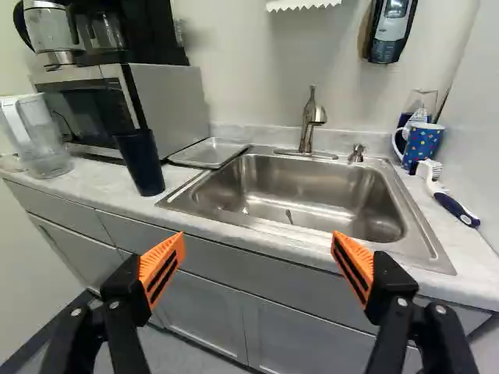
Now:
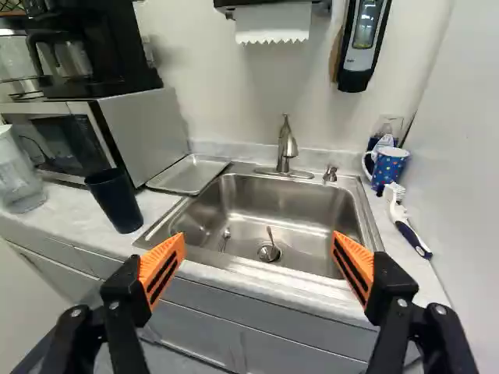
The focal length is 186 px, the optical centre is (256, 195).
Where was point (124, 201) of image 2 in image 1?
[149, 160]
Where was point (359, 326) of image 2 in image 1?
hidden
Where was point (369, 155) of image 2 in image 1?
[400, 132]
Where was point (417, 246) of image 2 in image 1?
[462, 215]
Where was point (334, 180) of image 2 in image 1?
[361, 161]
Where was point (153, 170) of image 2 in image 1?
[176, 146]
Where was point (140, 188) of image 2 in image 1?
[163, 161]
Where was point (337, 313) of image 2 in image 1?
hidden
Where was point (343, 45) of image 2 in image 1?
[374, 15]
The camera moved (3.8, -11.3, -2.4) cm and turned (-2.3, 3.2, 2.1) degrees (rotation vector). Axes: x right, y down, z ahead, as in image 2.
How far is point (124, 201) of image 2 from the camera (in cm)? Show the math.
Same point in image 1: (149, 160)
Lens distortion: small
Without the rotation = (149, 160) rotated by (2.3, -3.2, -2.1) degrees = (132, 155)
Disparity in y = 155 − 201 = -46 px
Pixels from centre = 155 − 195 = -40 px
Depth = (focal length × move down − pixels from centre × move ahead) ÷ disparity = (186 × (-11.3) − (-40) × (-2.4)) ÷ (-46) = (-2101.8 − 96) ÷ (-46) = -2197.8 ÷ (-46) = 47.8 cm
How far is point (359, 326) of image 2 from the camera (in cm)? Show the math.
Same point in image 1: hidden, so can't triangulate
Depth by eye ≈ 35.0 cm
